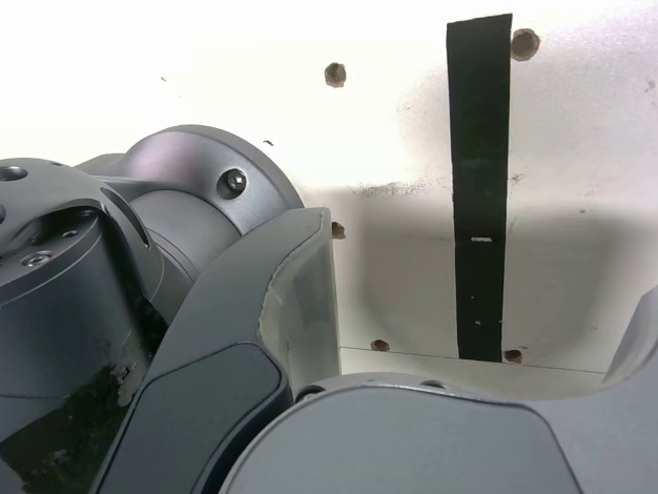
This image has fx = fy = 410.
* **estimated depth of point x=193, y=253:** 151 mm
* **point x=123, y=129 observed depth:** 195 mm
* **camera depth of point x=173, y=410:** 65 mm
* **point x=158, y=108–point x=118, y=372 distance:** 121 mm
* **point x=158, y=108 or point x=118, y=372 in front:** Point x=118, y=372
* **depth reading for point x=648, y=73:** 126 mm
